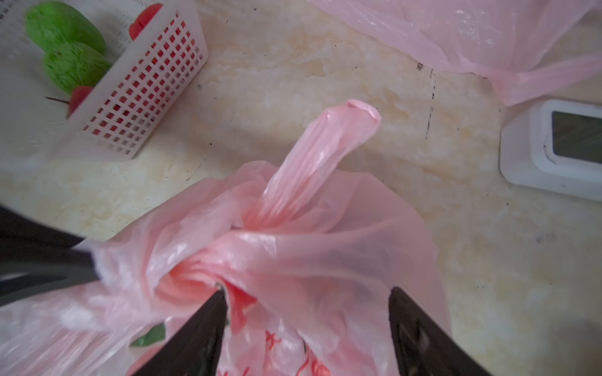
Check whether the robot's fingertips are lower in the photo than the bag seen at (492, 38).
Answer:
Yes.
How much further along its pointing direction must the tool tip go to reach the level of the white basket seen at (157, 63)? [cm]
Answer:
21.0 centimeters.
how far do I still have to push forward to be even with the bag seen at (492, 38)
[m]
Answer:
0.235 meters.
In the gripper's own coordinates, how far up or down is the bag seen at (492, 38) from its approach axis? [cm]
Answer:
Up: 12.4 centimeters.
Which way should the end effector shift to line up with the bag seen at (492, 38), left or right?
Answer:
Right.
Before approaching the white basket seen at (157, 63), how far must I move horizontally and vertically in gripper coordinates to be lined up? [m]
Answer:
Left: 0.165 meters, up: 0.098 meters.
